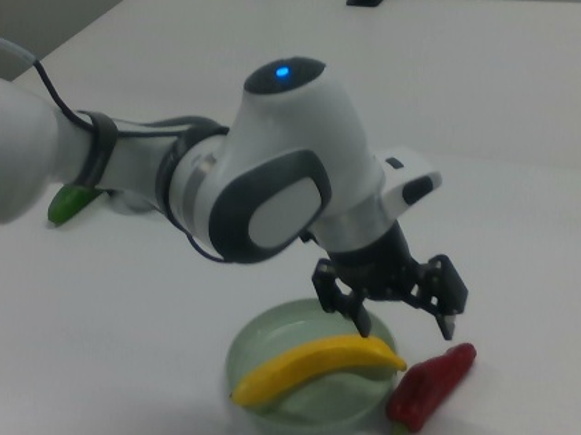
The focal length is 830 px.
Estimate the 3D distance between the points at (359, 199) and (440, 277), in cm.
12.5
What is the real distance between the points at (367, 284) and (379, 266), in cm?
2.5
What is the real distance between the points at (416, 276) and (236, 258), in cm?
21.1
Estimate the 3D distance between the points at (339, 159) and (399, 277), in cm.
17.1
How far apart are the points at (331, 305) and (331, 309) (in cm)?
0.7
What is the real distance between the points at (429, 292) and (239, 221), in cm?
26.3
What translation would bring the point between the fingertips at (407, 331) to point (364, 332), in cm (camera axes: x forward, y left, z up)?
1.1, 4.3, -0.4
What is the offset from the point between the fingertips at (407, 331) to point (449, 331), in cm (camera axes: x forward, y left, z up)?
-3.7, -3.6, 0.7
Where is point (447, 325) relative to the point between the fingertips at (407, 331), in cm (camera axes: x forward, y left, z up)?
-4.1, -3.2, 1.3
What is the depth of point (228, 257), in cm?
68.0
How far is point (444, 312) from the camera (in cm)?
81.9
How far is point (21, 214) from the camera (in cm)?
57.6
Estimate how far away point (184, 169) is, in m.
0.703
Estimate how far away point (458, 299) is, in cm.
80.3
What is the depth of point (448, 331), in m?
0.842
